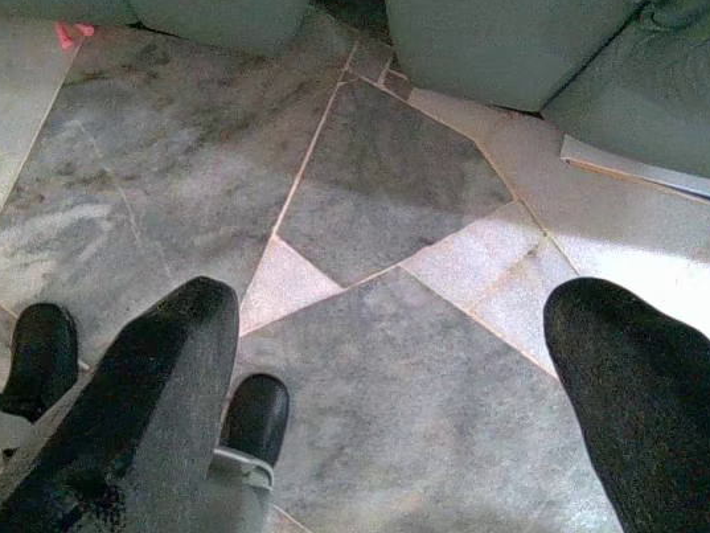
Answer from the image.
**Question:** Where in the image do you see the marble floor, and how far from the camera (in centimeters)?
**Answer:** (374, 189), 65.6 cm

**Question:** What distance is the point at (604, 20) from the camera at?
**Answer:** 39.0 cm.

